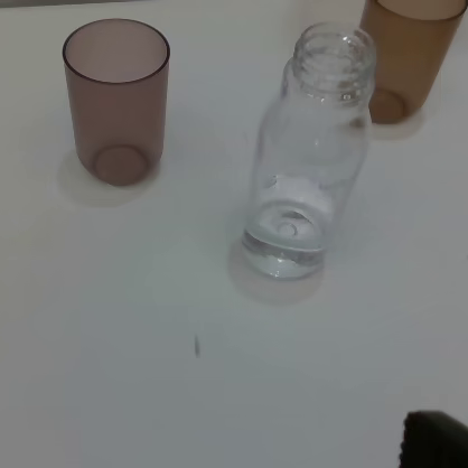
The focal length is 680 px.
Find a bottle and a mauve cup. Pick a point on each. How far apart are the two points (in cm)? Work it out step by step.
Bottle: at (309, 152), depth ≈ 35.9 cm
Mauve cup: at (115, 101), depth ≈ 41.6 cm
Offset across the image ≈ 11.4 cm
Depth offset = 41.6 - 35.9 = 5.7 cm
Straight-line distance = sqrt(offset across the image^2 + depth offset^2) = sqrt(11.4^2 + 5.7^2) = 12.7 cm
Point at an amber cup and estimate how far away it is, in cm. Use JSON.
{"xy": [408, 52], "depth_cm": 46.9}
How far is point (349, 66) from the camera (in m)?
0.329
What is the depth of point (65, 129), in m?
0.512
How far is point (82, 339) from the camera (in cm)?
39.6
